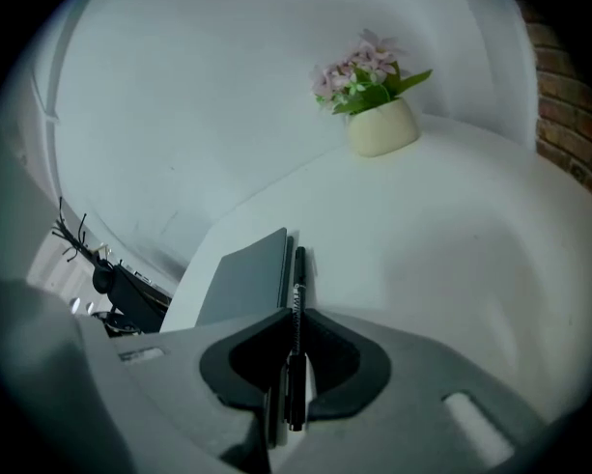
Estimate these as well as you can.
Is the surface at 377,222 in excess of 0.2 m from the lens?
No.

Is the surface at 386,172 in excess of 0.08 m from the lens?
Yes.

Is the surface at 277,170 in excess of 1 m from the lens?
No.

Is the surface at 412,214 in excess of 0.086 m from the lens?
Yes.

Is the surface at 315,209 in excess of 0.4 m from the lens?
No.

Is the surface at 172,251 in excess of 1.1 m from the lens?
No.

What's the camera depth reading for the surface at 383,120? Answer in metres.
0.172 m.

